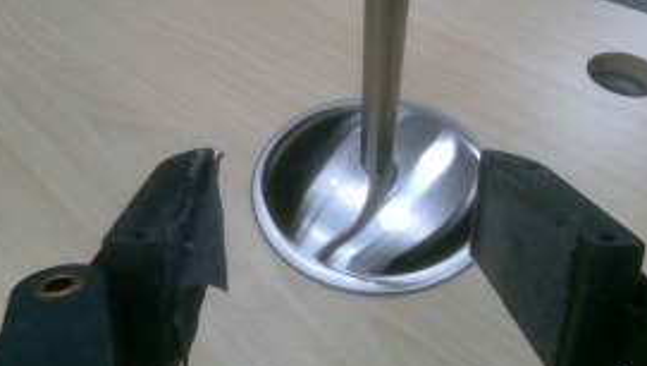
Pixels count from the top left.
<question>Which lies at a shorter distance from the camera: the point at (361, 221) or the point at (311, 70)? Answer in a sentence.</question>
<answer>The point at (361, 221) sits closer.</answer>
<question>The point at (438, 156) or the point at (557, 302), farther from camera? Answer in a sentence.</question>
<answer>It's the point at (438, 156).</answer>
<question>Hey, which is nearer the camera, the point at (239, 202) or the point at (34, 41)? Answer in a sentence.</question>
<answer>The nearer one is the point at (239, 202).</answer>
